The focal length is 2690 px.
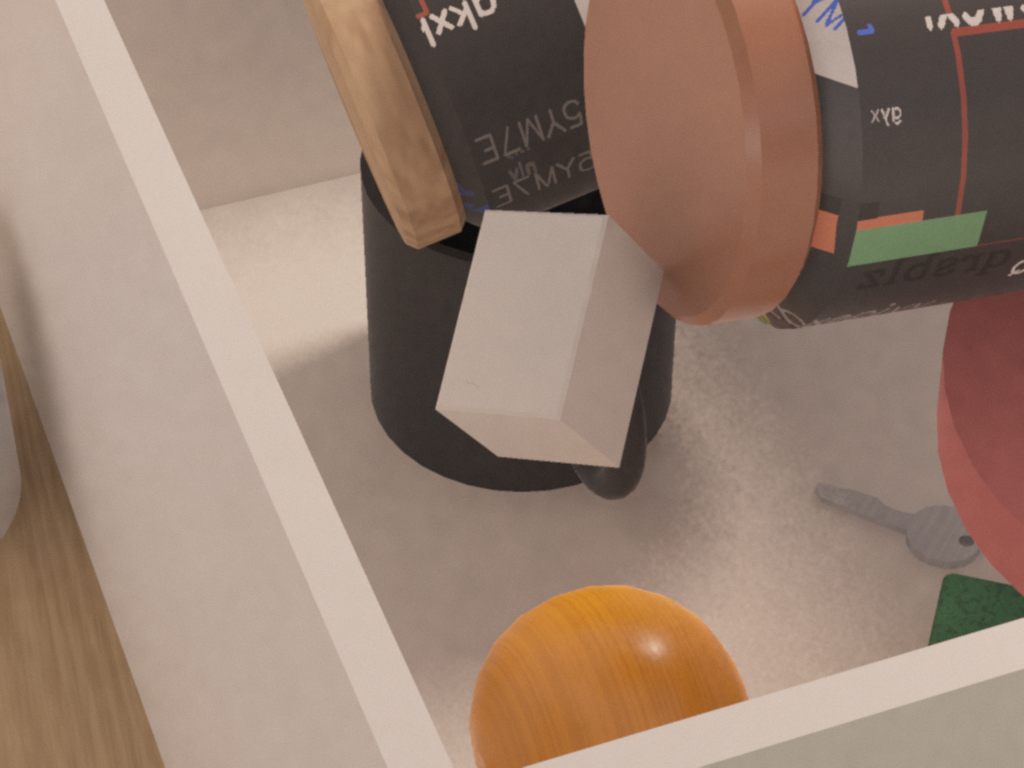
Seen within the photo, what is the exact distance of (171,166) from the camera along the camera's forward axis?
1.497 ft

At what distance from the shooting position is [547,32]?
0.602 meters

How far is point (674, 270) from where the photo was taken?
0.508 m

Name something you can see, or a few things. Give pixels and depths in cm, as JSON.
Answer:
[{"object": "key", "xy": [921, 529], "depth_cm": 68.9}]

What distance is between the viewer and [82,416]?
0.623 meters

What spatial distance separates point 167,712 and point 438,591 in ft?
0.312

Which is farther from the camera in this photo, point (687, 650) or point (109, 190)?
point (687, 650)

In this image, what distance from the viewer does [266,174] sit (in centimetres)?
78.4

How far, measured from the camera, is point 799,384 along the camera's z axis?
732mm

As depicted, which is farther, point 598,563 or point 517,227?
point 598,563

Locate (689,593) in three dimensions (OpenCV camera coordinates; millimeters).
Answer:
(45, 53, 677)

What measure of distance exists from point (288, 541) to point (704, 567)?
0.987 ft

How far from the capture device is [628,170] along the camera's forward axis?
0.521 m

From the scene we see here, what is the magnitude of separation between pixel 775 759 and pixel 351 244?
423mm

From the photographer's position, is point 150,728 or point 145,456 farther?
point 150,728

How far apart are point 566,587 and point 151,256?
246mm

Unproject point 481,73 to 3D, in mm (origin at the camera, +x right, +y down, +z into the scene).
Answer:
(-7, -69, 601)

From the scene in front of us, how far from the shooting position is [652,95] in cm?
50.5
